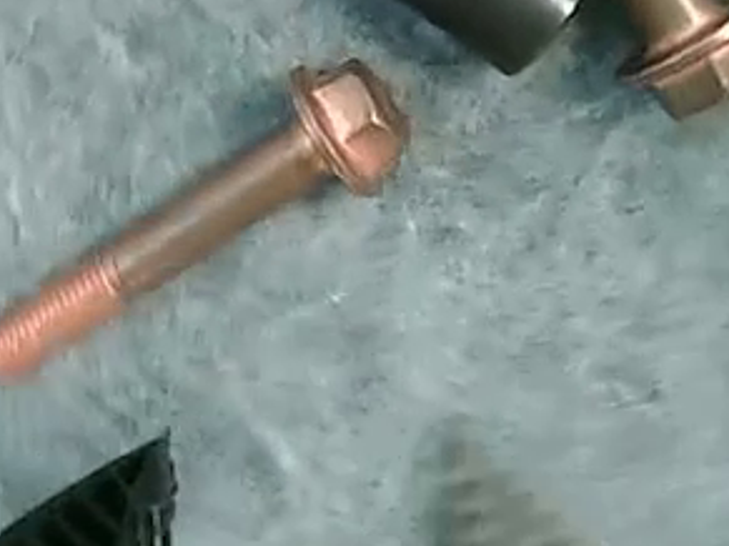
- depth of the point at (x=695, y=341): 17.5 cm
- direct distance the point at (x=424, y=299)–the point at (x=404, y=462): 2.8 cm
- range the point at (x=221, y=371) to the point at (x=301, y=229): 2.7 cm
